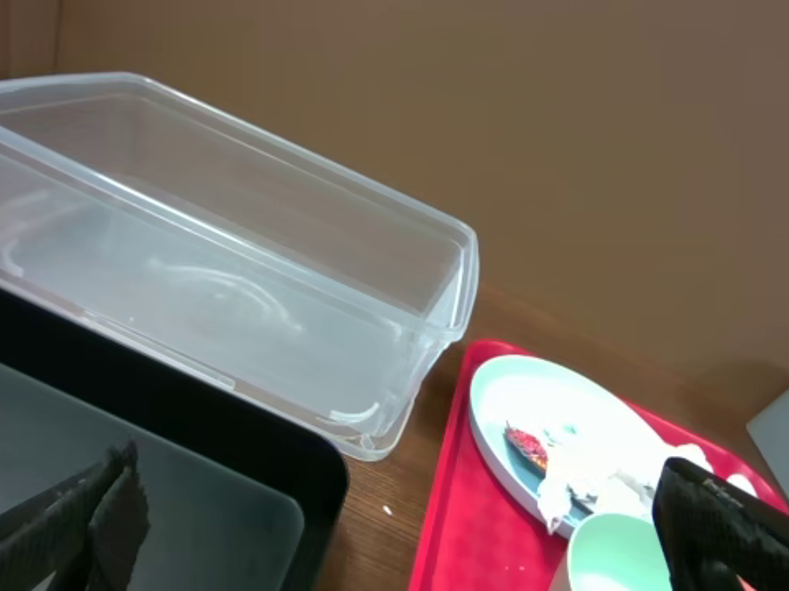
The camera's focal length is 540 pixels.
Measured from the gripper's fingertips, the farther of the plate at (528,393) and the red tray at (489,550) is the plate.
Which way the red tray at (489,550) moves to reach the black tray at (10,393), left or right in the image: left.
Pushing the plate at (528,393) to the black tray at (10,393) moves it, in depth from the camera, closer
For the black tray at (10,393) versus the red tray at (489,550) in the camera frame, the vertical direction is up.
